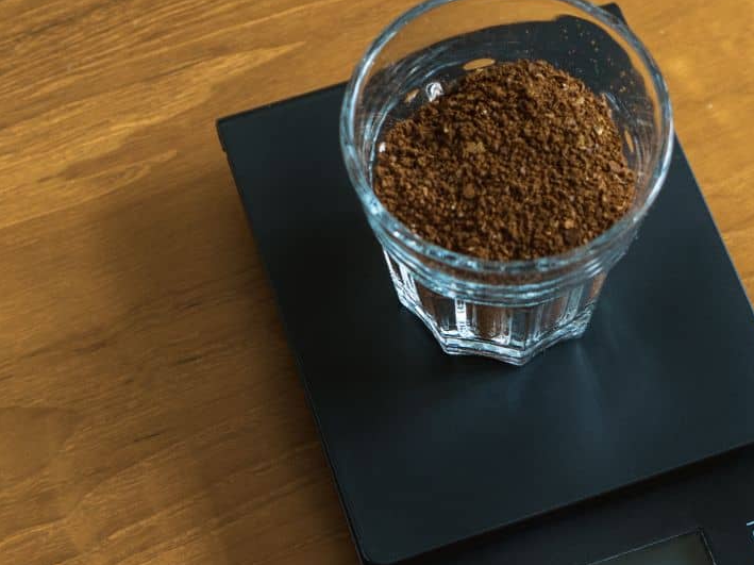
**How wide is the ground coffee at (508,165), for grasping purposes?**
6.2 centimeters wide.

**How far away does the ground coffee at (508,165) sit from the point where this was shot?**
That's 43.6 centimeters.

